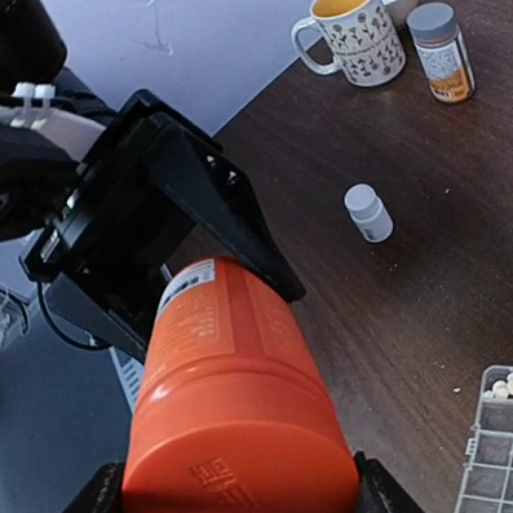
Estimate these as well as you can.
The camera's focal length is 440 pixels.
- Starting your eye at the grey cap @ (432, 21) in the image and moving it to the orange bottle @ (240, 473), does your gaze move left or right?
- Left
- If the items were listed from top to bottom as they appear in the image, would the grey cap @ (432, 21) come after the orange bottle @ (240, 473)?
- No
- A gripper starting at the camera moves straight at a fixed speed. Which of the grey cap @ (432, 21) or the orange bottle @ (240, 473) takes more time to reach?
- The grey cap
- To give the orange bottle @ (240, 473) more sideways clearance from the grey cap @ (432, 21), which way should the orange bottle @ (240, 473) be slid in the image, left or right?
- Left
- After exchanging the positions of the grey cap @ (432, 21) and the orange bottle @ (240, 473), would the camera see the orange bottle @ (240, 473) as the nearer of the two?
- No
